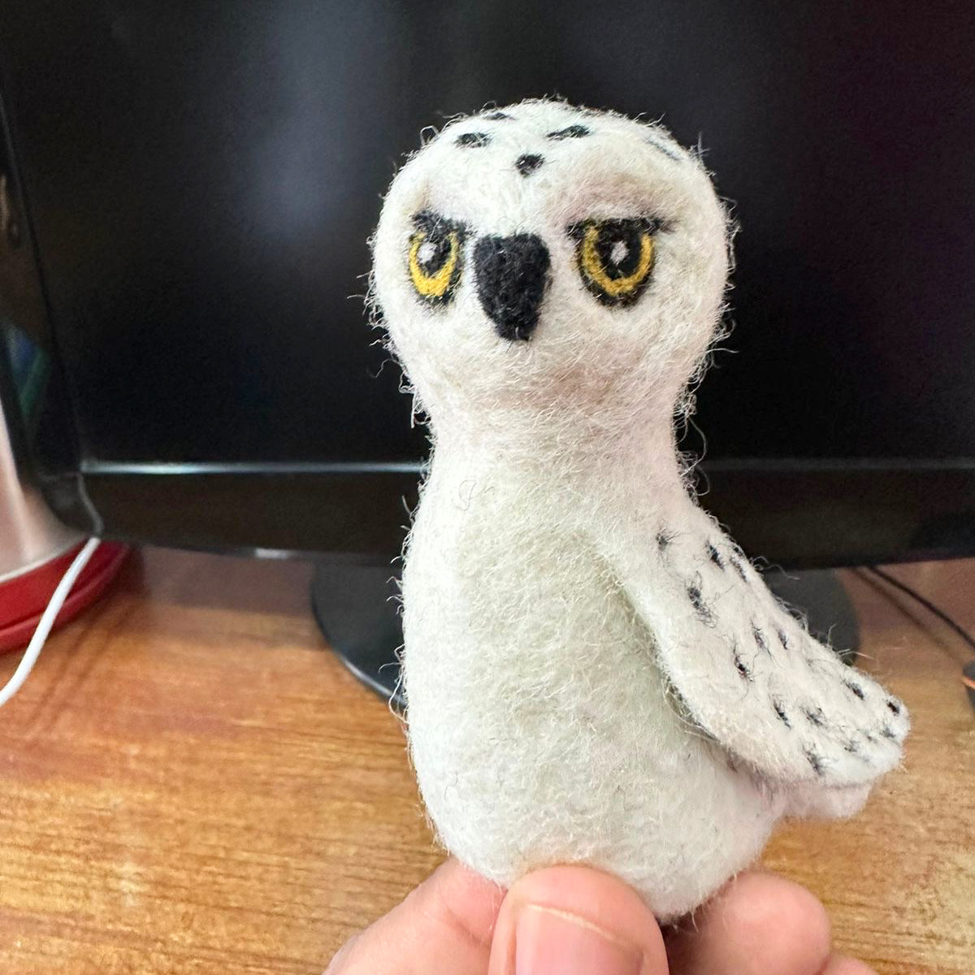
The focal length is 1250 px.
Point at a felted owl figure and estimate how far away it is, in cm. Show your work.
Location: (589, 522)
Edge pixels: (501, 112), (677, 913)
Size in pixels = √((677 − 501)² + (913 − 112)²) = 820 px
Actual size ≈ 9.0 cm
Distance = focal length × actual size ÷ size in pixels = 1250 × 9.0 ÷ 820 = 13.7 cm
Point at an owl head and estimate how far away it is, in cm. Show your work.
Location: (551, 267)
Edge pixels: (372, 291), (726, 244)
Size in pixels = √((726 − 372)² + (291 − 244)²) = 357 px
Actual size ≈ 3.7 cm
Distance = focal length × actual size ÷ size in pixels = 1250 × 3.7 ÷ 357 = 13.0 cm
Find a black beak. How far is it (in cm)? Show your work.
Location: (512, 282)
Edge pixels: (509, 237), (515, 340)
Size in pixels = √((515 − 509)² + (340 − 237)²) = 103 px
Actual size ≈ 1.0 cm
Distance = focal length × actual size ÷ size in pixels = 1250 × 1.0 ÷ 103 = 12.1 cm
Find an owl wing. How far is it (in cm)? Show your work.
Location: (756, 664)
Edge pixels: (628, 552), (873, 778)
Size in pixels = √((873 − 628)² + (778 − 552)²) = 333 px
Actual size ≈ 3.8 cm
Distance = focal length × actual size ÷ size in pixels = 1250 × 3.8 ÷ 333 = 14.3 cm
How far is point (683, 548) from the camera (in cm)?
14.3
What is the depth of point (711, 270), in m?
0.135
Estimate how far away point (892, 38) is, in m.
0.188
